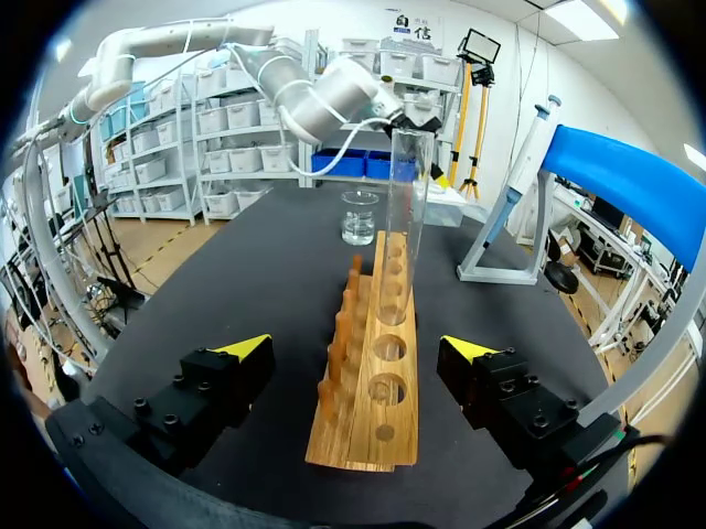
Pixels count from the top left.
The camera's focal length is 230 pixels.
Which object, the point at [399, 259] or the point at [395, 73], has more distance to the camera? The point at [395, 73]
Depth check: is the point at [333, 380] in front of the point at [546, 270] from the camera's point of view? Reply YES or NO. YES
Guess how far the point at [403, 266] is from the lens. Around 13.1 centimeters
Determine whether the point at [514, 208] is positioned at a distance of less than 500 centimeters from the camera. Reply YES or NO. YES
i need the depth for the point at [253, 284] Around 31.0 centimeters
